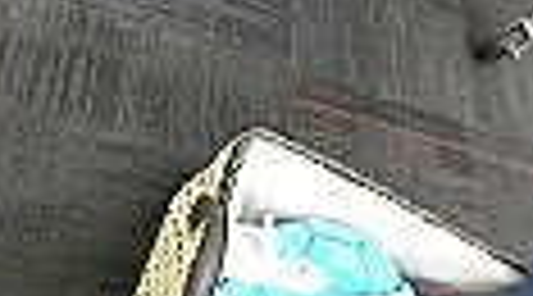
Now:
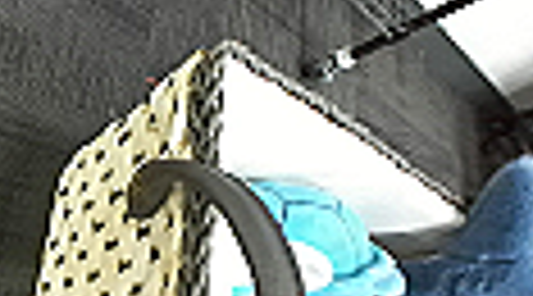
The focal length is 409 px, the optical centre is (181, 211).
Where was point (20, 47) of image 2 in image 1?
[163, 95]
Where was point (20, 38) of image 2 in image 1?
[162, 86]
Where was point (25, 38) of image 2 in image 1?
[167, 85]
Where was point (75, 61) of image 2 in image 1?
[217, 97]
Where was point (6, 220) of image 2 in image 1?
hidden
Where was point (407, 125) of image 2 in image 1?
out of view
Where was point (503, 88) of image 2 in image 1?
out of view
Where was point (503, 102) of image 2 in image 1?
out of view
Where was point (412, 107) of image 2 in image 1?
out of view
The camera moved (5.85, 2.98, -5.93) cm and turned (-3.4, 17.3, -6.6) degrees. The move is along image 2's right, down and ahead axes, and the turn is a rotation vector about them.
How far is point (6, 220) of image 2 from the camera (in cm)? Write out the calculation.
Same point in image 1: hidden, so can't triangulate
Estimated depth ≈ 48.9 cm
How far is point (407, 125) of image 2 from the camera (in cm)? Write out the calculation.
Same point in image 1: out of view, so can't triangulate
Estimated depth ≈ 127.5 cm
